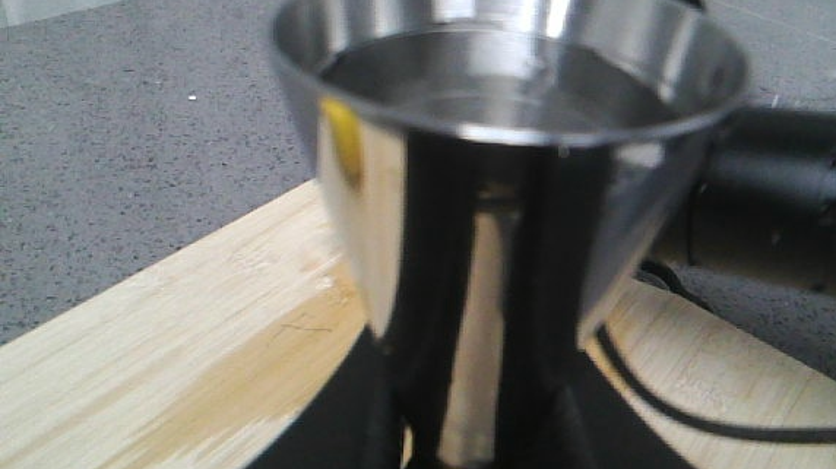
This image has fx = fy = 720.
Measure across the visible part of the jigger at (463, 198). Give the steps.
Physical span ≈ 3.9 cm
Endpoints: (283, 89), (620, 293)
Span in pixels = √((620 - 283)² + (293 - 89)²) = 394 px
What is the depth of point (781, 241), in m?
0.215
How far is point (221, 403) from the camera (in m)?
0.261
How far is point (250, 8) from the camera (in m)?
0.580
